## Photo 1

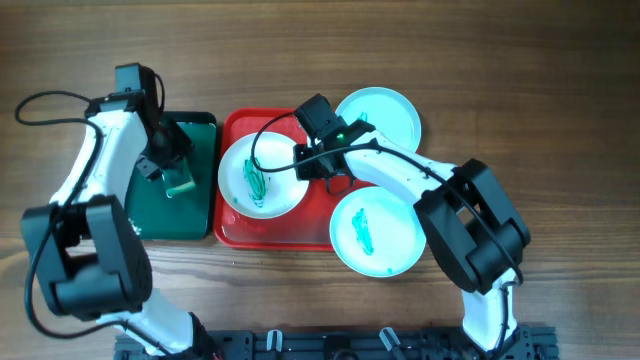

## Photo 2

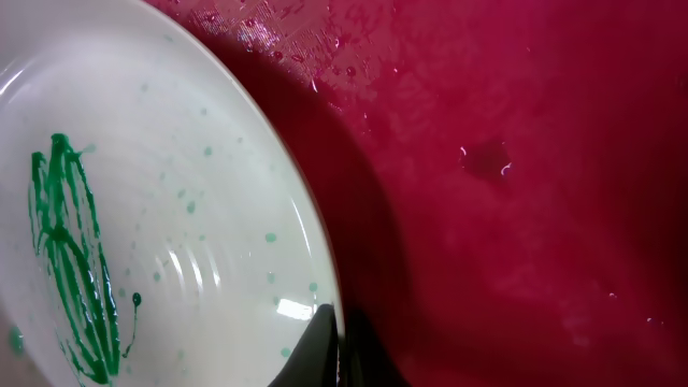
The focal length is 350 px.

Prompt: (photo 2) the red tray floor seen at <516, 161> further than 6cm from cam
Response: Yes

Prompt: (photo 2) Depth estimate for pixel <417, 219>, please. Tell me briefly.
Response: The depth of pixel <417, 219> is 8.9cm.

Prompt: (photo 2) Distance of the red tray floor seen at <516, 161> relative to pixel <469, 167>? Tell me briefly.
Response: Pixel <469, 167> and the red tray floor seen at <516, 161> sit about 1.0cm from each other.

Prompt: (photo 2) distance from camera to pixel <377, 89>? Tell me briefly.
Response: Relative to the camera, pixel <377, 89> sits at a depth of 8.7cm.

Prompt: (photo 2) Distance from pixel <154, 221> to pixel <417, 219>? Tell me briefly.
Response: A string stretched from pixel <417, 219> to pixel <154, 221> would measure 8.4cm.

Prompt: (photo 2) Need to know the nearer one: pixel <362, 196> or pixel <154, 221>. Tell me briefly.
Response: In the depth comparison of pixel <362, 196> and pixel <154, 221>, the closer one is pixel <362, 196>.

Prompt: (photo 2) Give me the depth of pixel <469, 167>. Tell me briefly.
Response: Looking through the camera, pixel <469, 167> is about 8.3cm away.

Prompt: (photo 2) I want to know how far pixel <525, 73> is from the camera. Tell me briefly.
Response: Along the camera's viewing axis, pixel <525, 73> is 7.6cm out.

